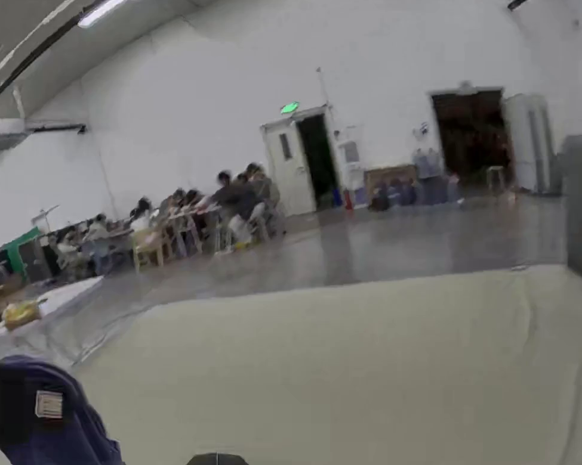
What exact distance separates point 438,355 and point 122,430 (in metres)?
0.846

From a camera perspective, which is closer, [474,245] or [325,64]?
[474,245]

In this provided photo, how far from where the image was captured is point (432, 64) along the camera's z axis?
19.366 feet

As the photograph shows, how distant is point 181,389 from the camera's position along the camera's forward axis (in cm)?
84.4

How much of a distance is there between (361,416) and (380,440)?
0.085m

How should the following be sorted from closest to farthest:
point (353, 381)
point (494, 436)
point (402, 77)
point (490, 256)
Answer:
1. point (494, 436)
2. point (353, 381)
3. point (490, 256)
4. point (402, 77)

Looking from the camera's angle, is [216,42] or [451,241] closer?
[451,241]

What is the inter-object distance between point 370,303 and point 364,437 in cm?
67.2

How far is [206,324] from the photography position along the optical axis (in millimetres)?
1299

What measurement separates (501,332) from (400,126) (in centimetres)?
612.6

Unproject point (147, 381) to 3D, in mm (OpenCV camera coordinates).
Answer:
(-438, 457, 909)

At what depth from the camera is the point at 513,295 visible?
1.039 meters

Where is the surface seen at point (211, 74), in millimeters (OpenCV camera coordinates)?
(-1532, -3500, 6883)

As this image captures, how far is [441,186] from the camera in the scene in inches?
228.54

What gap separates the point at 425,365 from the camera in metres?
0.777

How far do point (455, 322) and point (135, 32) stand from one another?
814.3 centimetres

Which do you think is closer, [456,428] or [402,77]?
[456,428]

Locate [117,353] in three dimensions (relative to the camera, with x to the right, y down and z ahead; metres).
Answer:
(-0.679, 0.465, 1.153)

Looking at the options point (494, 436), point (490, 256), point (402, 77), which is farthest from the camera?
point (402, 77)

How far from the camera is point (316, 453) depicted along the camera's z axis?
0.551 metres

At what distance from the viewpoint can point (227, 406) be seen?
0.739 meters

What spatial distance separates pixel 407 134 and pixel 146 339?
6.269 m

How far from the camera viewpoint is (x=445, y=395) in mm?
649
